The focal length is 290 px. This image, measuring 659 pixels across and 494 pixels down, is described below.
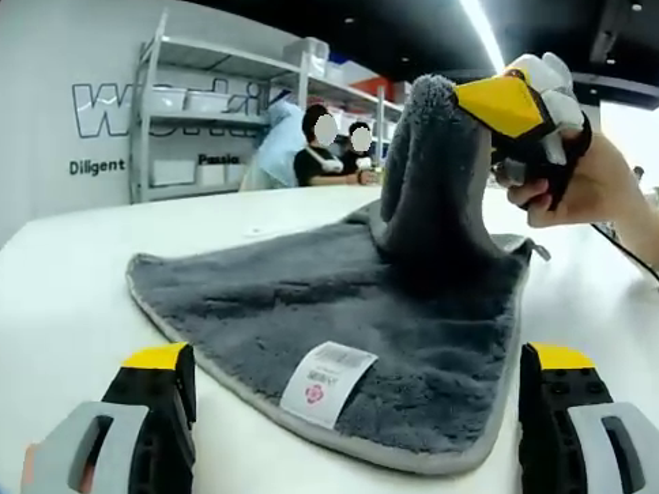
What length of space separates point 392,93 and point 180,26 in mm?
3807

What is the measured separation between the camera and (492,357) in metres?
0.129

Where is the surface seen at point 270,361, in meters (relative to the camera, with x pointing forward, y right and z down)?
(0.143, -0.032, 0.061)

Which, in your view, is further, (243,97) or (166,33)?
(243,97)

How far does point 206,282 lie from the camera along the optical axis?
0.231m

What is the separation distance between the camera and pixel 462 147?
0.114 meters

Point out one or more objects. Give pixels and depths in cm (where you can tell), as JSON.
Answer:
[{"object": "white table", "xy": [51, 289]}, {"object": "white label", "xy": [326, 383], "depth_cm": 11.7}, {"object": "dark grey towel", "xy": [323, 304], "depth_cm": 20.3}, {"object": "metal shelf rack", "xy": [206, 114], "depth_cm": 192.7}]

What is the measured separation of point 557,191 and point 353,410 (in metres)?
0.211

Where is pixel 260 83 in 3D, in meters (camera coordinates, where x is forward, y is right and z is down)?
(2.730, -0.786, -1.747)

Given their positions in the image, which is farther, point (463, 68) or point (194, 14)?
point (463, 68)

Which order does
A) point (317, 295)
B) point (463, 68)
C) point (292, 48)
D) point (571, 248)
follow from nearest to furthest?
1. point (317, 295)
2. point (571, 248)
3. point (292, 48)
4. point (463, 68)

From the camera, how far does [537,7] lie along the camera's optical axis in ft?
5.475

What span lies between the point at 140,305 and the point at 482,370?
241mm

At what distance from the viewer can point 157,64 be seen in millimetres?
1808

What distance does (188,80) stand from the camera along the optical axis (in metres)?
2.118

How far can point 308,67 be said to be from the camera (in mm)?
2492

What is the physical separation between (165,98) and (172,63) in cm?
43.5

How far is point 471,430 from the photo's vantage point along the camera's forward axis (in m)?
0.090
